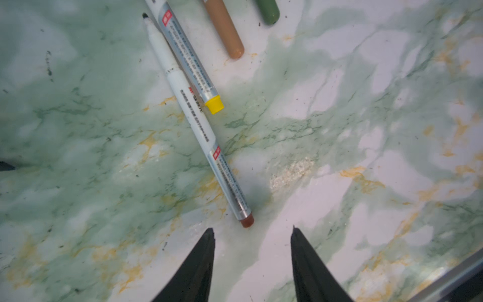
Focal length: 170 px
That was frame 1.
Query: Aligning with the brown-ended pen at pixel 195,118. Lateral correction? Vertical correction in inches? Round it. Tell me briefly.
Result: Move the gripper 1 inch to the left and 2 inches up.
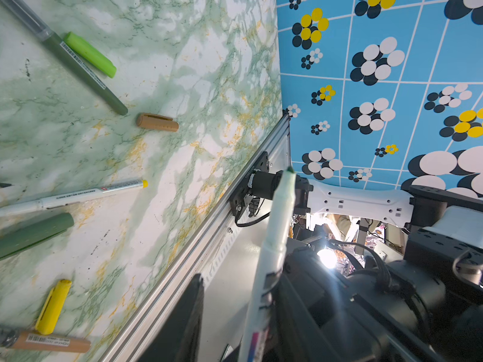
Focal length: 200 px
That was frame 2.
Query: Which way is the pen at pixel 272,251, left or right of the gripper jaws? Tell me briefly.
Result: Right, no doubt.
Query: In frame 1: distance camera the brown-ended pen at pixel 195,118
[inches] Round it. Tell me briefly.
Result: Its depth is about 4 inches.
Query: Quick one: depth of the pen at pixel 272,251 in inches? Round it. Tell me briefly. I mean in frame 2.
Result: That's 3 inches.
